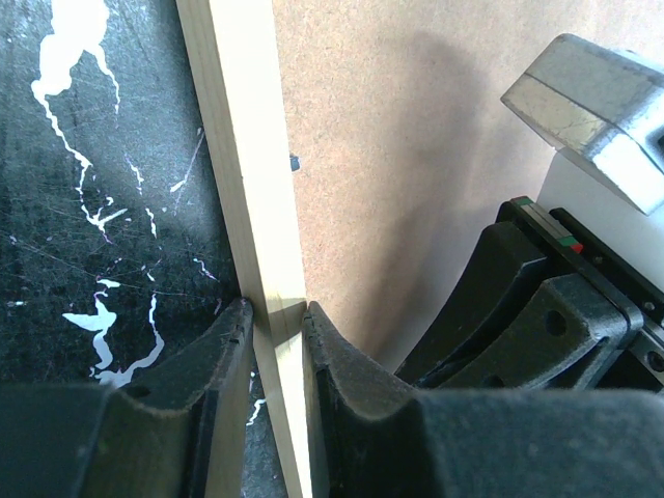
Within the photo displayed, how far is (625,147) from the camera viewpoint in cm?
11.5

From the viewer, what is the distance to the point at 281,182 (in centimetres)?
12.3

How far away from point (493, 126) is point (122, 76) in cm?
15.7

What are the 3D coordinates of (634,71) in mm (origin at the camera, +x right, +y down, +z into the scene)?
(71, -42, 114)

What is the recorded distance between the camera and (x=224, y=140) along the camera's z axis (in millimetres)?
111

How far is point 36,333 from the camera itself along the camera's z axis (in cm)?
10.1

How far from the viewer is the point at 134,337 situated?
122mm

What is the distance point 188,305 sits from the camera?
13.1 centimetres

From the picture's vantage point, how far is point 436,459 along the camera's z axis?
32 mm

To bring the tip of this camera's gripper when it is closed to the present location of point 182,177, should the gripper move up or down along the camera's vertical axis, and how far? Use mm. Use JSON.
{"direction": "up", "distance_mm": 38}

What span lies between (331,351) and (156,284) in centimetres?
5.5

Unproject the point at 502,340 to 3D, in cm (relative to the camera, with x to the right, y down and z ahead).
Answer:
(5.7, 3.1, 15.7)

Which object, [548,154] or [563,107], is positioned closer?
[563,107]

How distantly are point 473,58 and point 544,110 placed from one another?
0.174ft

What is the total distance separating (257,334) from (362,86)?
8.7 centimetres

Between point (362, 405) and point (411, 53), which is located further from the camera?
point (411, 53)

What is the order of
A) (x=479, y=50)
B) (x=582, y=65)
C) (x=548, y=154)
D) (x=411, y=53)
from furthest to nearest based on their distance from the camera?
1. (x=548, y=154)
2. (x=479, y=50)
3. (x=411, y=53)
4. (x=582, y=65)

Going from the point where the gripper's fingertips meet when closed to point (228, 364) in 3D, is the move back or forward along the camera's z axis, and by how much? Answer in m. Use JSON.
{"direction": "back", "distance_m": 0.060}

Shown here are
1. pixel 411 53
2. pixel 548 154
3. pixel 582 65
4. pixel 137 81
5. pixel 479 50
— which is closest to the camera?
pixel 137 81

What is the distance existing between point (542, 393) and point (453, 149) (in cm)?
16.4

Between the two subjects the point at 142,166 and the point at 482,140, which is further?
the point at 482,140

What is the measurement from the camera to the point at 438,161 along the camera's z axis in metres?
0.184

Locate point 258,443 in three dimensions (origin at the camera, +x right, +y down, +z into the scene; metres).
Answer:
(-0.031, 0.082, 0.186)

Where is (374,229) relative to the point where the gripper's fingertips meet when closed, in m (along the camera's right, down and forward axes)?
(0.035, -0.026, 0.026)

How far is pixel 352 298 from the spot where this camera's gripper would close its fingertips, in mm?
43

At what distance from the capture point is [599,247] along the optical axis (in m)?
0.153

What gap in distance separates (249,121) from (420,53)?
0.074 meters
